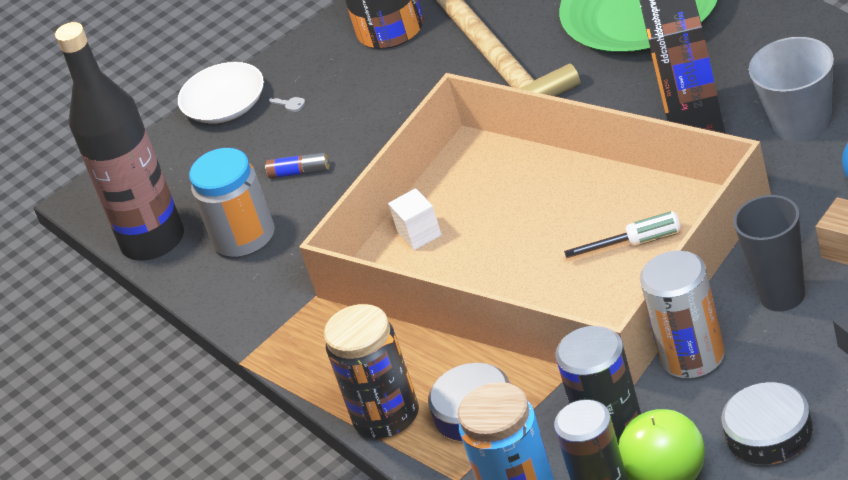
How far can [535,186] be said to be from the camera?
3143 mm

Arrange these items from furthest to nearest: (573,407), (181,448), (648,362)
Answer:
(181,448)
(648,362)
(573,407)

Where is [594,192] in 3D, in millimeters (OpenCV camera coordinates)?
(185, -52, 3113)

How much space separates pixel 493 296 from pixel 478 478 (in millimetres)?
250

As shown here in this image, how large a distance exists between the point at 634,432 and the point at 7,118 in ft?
7.53

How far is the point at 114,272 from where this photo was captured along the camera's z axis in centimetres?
322.3

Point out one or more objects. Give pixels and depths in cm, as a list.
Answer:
- bowl [221,92]: 340.7 cm
- screwdriver [635,233]: 301.7 cm

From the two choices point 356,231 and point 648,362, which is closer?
point 648,362

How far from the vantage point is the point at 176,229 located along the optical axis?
10.546 ft

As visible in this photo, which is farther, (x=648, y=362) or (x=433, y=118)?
(x=433, y=118)

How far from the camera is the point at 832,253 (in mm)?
2941

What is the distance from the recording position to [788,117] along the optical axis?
3.07m

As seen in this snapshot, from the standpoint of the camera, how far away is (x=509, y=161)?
3.19 meters

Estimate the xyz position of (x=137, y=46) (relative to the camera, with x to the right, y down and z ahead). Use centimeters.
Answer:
(-48.8, -32.9, 487.2)

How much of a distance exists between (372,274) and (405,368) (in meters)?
0.16

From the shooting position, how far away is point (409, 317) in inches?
119.05

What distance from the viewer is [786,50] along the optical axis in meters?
3.11

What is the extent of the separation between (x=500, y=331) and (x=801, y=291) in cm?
31.0
